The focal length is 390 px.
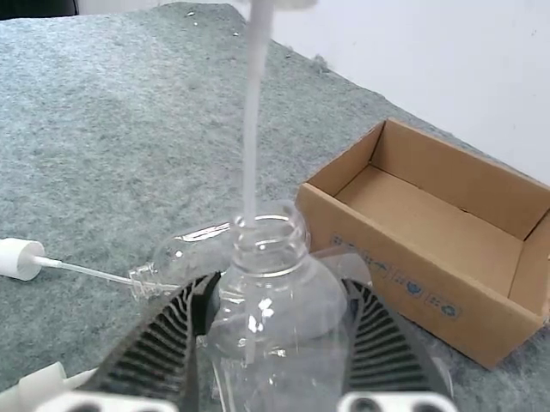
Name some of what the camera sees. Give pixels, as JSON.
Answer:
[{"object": "dip tube", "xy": [253, 112]}, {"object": "upright clear bottle", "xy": [273, 249]}]

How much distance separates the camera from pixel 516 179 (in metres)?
0.315

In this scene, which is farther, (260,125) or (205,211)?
(260,125)

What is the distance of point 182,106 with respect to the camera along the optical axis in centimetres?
41.3

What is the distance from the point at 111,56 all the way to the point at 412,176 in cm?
38.0

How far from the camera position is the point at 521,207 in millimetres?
323

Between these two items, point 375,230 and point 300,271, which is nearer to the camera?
point 300,271

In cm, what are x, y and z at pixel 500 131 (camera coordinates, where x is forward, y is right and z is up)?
(43.5, 24.2, 8.4)

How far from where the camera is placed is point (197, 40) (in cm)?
56.0

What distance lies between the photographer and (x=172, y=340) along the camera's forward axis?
9.4 cm

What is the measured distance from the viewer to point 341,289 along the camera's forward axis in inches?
4.86

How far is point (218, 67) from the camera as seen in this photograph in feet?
1.653

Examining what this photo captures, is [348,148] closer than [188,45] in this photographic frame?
Yes

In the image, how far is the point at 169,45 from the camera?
527 mm

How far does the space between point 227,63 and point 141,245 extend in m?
0.333

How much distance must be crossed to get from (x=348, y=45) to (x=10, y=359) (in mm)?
499

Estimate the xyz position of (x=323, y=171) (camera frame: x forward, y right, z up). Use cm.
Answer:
(29.1, 3.0, 2.7)

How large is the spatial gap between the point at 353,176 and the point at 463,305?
0.549 feet
